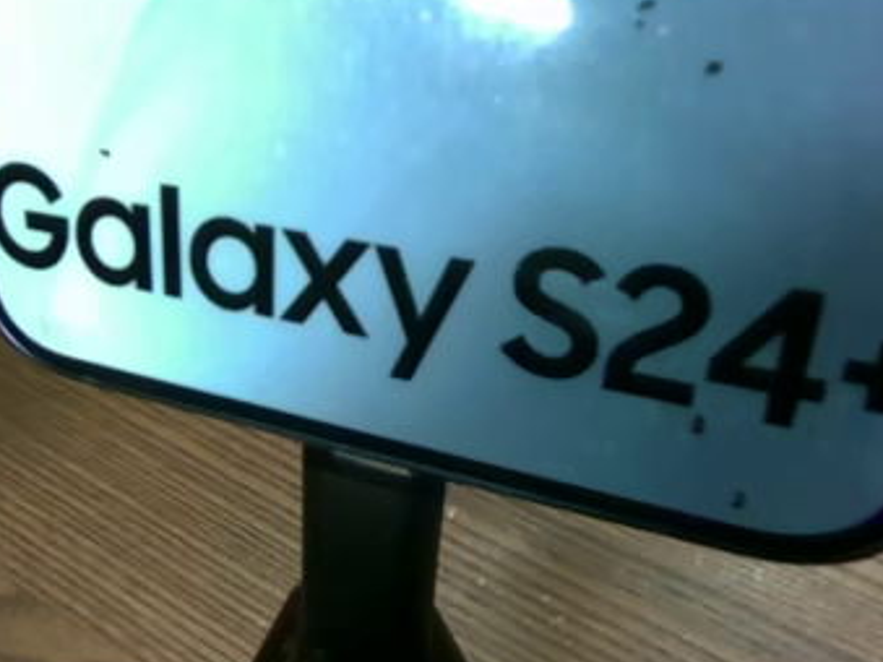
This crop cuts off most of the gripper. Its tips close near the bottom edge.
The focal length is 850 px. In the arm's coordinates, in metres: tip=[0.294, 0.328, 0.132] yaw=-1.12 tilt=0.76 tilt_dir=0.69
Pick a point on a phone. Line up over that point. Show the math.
Phone: at (514, 165)
Where the gripper would land: (500, 608)
Offset right in the picture ≈ 0.020 m
Offset up in the picture ≈ 0.030 m
Picture right, in the arm's axes = (cos(yaw), sin(yaw)) = (cos(-1.12), sin(-1.12)) = (0.436, -0.900)
Picture up, in the arm's axes = (-sin(yaw), cos(yaw)) = (0.900, 0.436)
Move = offset right × picture right + offset up × picture up = 0.020 × (0.436, -0.900) + 0.030 × (0.900, 0.436) = (0.036, -0.005) m
New position = tip + move = (0.294, 0.328) + (0.036, -0.005) = (0.330, 0.323) m
Length of the move = √(0.036² + (-0.005)²) = 0.036 m
Lined up already (within 0.02 m)? 0.036 ≥ 0.02, so no
